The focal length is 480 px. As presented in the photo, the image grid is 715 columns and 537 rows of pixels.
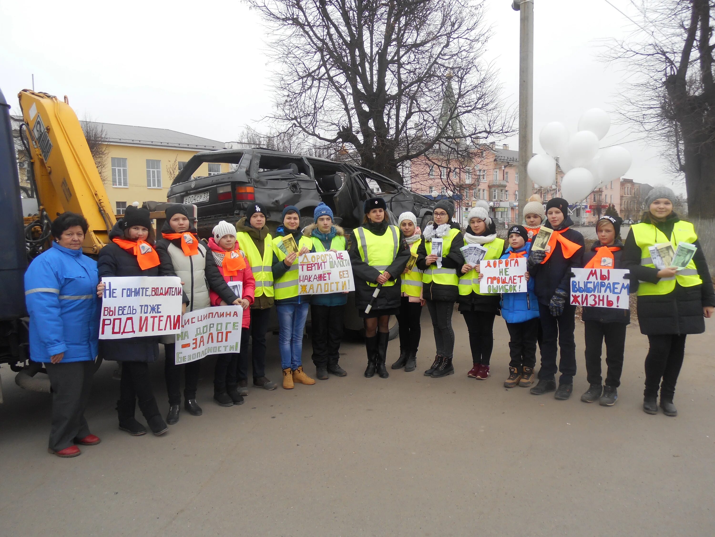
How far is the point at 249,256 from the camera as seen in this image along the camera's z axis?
486 cm

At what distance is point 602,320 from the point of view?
443cm

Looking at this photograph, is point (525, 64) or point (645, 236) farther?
point (525, 64)

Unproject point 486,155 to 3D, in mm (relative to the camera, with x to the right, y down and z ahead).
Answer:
(4666, -4079, 17391)

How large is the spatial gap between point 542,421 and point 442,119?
13046 mm

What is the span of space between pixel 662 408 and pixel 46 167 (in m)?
6.32

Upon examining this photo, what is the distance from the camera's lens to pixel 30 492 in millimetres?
3135

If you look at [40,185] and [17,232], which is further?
[40,185]

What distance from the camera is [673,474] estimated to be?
10.7ft

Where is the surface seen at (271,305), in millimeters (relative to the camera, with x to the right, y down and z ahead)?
(-892, 385, 4984)

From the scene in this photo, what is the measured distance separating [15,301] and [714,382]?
6.67 metres

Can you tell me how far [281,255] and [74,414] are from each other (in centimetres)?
233

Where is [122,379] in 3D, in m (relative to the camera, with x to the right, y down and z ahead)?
(-1.96, 0.93, 4.01)

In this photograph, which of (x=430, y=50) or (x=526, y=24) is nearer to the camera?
(x=526, y=24)

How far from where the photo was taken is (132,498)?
10.0 feet

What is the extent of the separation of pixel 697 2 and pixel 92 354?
47.7 ft

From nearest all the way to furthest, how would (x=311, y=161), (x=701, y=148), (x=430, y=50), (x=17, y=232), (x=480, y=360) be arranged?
(x=17, y=232)
(x=480, y=360)
(x=311, y=161)
(x=701, y=148)
(x=430, y=50)

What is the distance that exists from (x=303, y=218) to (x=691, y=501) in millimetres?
5219

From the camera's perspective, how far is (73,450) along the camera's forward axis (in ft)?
11.9

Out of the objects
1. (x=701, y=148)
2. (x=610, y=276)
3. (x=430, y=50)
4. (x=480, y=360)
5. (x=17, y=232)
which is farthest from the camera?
(x=430, y=50)

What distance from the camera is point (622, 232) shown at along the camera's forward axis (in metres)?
31.9

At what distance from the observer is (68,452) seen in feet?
11.9

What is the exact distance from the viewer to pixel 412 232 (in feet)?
18.7
